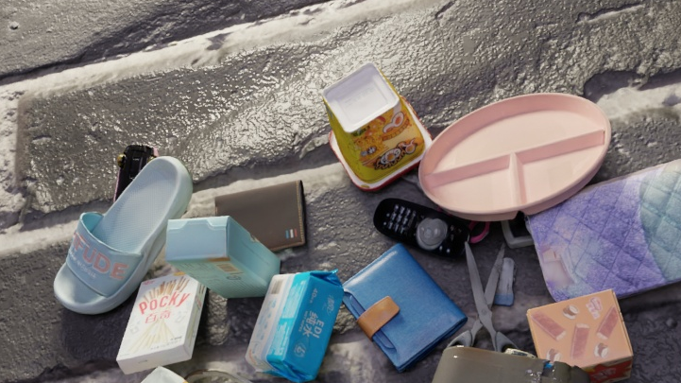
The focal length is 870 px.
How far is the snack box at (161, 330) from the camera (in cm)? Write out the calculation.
Endpoints: (172, 273), (151, 369)
Real span ≈ 11.9 cm
Span in the image = √((172 − 151)² + (369 − 273)²) = 98 px
Depth = focal length × real span ÷ span in the image = 870 × 11.9 ÷ 98 = 105.6 cm
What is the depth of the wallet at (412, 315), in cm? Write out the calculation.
Endpoints: (367, 265), (434, 348)
Real span ≈ 12.7 cm
Span in the image = √((434 − 367)² + (348 − 265)²) = 107 px
Depth = focal length × real span ÷ span in the image = 870 × 12.7 ÷ 107 = 103.3 cm
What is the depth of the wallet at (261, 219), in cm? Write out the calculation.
Endpoints: (215, 213), (305, 213)
Real span ≈ 11.7 cm
Span in the image = 305 − 215 = 90 px
Depth = focal length × real span ÷ span in the image = 870 × 11.7 ÷ 90 = 113.1 cm
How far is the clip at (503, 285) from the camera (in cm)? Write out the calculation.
Endpoints: (513, 259), (501, 306)
Real span ≈ 5.7 cm
Span in the image = √((513 − 501)² + (306 − 259)²) = 49 px
Depth = focal length × real span ÷ span in the image = 870 × 5.7 ÷ 49 = 101.2 cm
